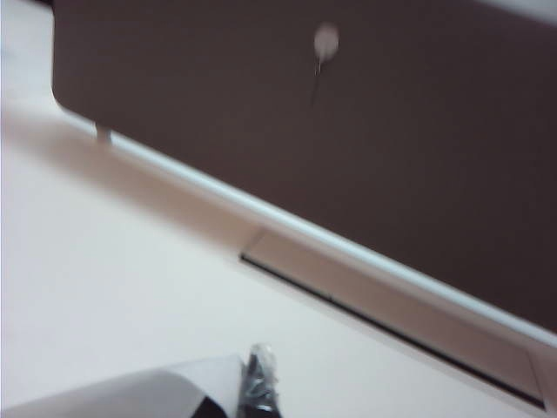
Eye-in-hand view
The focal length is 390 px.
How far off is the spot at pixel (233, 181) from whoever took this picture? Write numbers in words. Twenty-three inches.
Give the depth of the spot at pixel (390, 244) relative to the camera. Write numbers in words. Twenty-one inches.
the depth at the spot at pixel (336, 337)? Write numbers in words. Sixteen inches.
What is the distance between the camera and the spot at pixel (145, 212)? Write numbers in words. Twenty inches.
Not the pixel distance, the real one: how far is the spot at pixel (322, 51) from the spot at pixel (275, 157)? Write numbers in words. Six inches.
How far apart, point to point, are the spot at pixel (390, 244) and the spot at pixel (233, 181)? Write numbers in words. Ten inches.
